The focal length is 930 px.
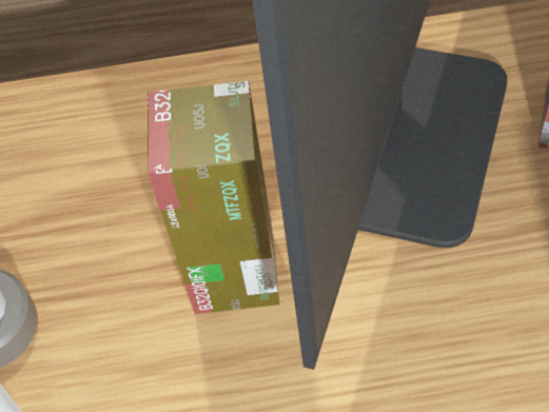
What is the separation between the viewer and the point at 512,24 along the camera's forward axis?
94.4 cm

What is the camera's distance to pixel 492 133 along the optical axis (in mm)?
856

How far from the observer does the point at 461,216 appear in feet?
2.653

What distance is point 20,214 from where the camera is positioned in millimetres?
862

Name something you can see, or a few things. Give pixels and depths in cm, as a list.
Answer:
- monitor [347,104]: 55.6 cm
- box [213,194]: 64.5 cm

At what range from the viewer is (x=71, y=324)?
2.601 feet

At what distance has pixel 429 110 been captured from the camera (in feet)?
2.880

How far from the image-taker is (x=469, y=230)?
80.1 centimetres

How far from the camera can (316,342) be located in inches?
24.91
